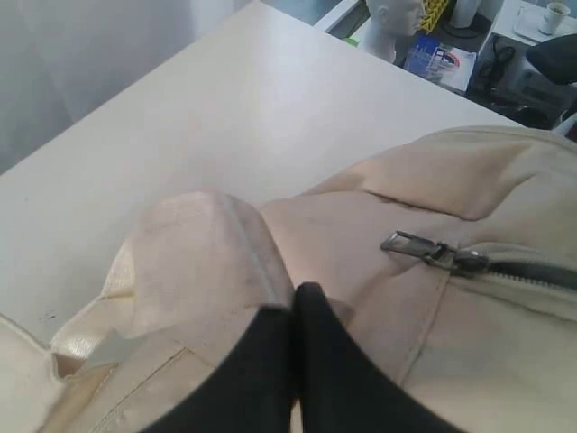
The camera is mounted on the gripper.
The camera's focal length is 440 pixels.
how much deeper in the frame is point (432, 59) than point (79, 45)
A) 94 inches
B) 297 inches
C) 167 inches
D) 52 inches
A) 94 inches
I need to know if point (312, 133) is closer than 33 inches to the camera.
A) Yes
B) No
A) Yes
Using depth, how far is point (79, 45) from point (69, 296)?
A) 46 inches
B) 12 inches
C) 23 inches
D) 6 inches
B) 12 inches
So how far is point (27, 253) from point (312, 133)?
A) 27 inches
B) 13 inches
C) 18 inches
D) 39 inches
B) 13 inches
